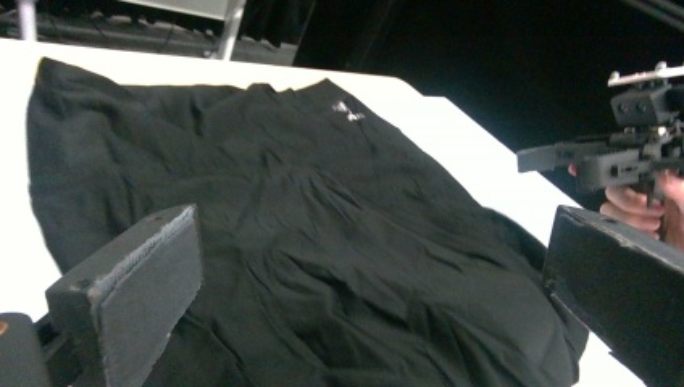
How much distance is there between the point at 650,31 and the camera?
882mm

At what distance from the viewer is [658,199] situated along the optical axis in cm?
29.0

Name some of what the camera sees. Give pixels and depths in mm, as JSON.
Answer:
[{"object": "shorts", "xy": [323, 258], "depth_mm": 219}]

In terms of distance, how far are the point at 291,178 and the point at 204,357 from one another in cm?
13.8

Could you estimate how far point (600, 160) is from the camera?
26.8 cm

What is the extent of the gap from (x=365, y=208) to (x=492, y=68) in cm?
113.3

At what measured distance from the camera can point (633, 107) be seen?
12.26 inches

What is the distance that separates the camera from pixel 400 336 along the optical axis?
201 mm

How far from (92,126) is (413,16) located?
55.42 inches

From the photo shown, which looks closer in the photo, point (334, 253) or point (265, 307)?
point (265, 307)

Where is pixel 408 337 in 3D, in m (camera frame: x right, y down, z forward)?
(0.038, 0.083, 0.201)

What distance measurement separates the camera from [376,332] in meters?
0.198

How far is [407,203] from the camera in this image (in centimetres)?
30.8

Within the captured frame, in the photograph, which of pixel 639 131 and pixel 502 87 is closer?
pixel 639 131

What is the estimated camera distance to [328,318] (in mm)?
190

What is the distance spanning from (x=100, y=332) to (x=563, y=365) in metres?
0.220

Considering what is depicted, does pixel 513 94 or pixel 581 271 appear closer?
pixel 581 271

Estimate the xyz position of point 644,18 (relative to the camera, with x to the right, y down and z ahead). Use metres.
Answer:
(0.765, -0.444, 0.882)
